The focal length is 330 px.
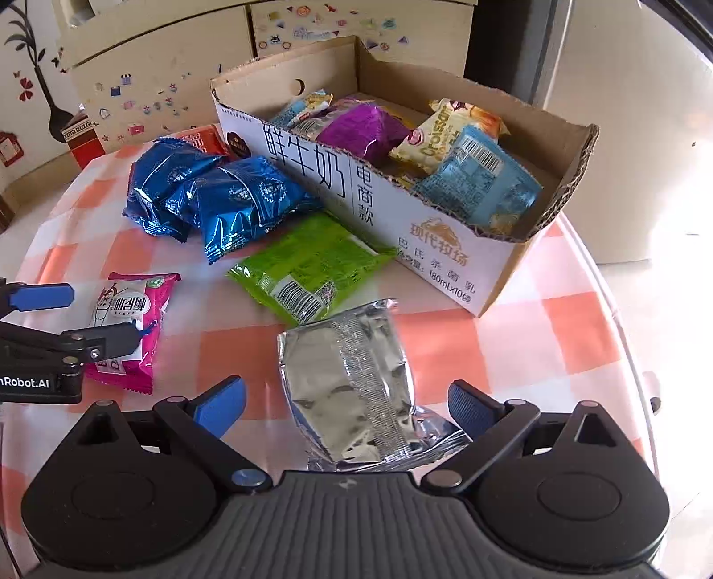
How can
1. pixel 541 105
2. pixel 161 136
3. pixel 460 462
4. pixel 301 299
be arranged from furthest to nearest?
pixel 161 136, pixel 541 105, pixel 301 299, pixel 460 462

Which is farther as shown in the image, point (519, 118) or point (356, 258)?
point (519, 118)

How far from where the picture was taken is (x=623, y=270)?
22.06 inches

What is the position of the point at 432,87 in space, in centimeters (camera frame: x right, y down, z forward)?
(9.0, -22.5, 28.5)

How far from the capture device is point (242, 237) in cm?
18.6

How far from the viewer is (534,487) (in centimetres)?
4.8

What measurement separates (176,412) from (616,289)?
78.0 centimetres

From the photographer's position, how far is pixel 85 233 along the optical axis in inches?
9.86

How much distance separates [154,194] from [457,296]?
217 mm

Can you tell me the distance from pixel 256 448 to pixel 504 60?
533 mm

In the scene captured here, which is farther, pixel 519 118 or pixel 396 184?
pixel 519 118

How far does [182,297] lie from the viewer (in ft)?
0.667

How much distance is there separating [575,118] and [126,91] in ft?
1.873

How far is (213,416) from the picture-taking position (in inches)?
3.76

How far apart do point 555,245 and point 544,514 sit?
0.234 metres

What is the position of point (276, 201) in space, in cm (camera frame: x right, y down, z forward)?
(-4.4, -6.5, 19.9)

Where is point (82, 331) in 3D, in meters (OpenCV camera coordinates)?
(-0.130, 0.014, 0.125)

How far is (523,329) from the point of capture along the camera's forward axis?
0.597 ft

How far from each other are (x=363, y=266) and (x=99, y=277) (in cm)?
21.5

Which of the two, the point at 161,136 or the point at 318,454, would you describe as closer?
the point at 318,454

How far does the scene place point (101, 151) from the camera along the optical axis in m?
0.514

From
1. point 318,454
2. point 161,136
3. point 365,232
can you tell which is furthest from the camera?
point 161,136

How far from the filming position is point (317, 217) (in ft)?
0.717
